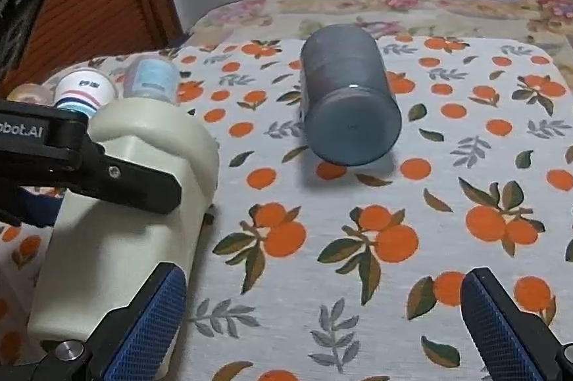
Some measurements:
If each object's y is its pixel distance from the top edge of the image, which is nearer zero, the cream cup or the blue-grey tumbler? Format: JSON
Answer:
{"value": "the blue-grey tumbler"}
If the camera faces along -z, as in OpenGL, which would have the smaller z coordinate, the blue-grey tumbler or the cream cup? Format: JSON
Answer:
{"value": "the blue-grey tumbler"}
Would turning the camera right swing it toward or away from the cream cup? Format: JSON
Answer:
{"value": "away from"}
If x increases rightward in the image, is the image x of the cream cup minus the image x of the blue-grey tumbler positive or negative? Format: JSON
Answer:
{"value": "negative"}
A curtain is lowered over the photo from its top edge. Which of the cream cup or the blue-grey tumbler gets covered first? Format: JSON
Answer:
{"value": "the blue-grey tumbler"}
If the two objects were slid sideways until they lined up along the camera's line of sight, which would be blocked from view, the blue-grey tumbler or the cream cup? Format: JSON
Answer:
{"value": "the blue-grey tumbler"}
